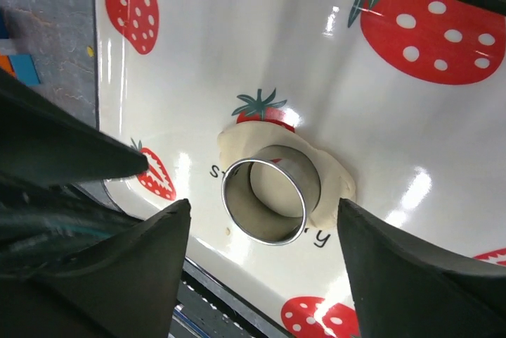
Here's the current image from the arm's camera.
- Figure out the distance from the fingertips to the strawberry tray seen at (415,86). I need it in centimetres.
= 9.9
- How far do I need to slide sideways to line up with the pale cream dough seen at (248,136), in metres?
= left 0.012
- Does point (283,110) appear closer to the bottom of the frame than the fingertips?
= no
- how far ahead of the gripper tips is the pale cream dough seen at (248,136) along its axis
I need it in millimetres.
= 75
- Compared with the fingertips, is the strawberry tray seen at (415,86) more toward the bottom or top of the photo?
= top
